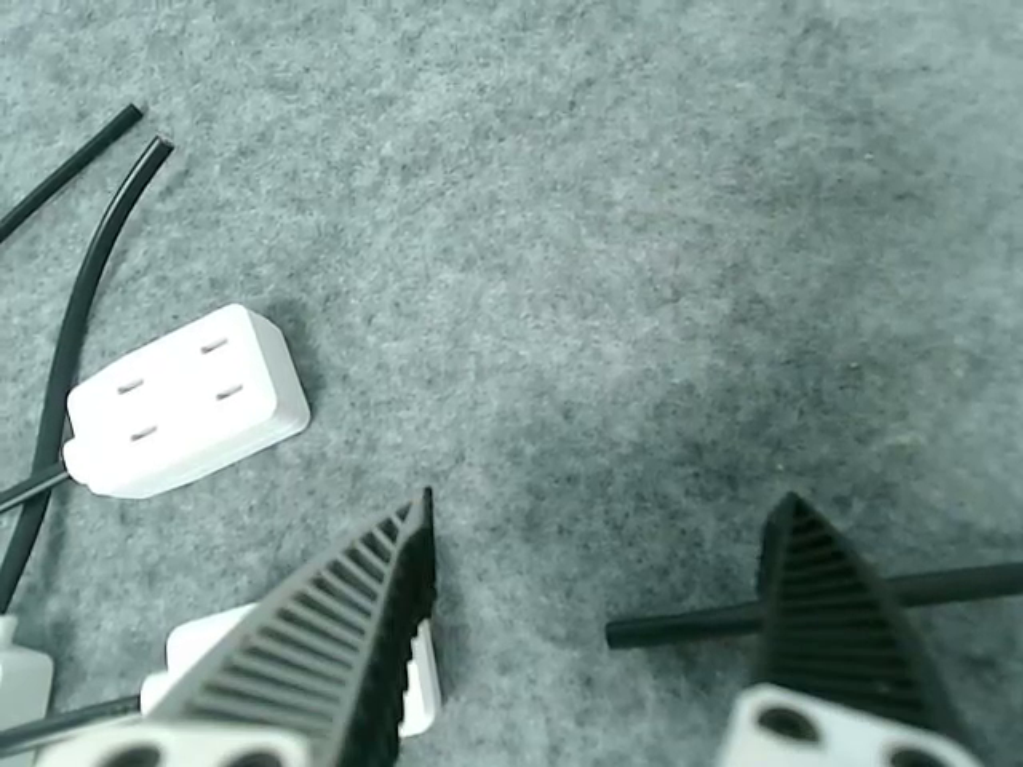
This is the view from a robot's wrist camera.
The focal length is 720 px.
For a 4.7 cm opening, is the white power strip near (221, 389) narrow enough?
Yes.
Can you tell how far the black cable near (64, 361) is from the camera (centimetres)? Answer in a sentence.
It's roughly 19.0 cm from the lens.
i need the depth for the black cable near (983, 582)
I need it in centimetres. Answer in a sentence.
I'd estimate 13.2 cm.
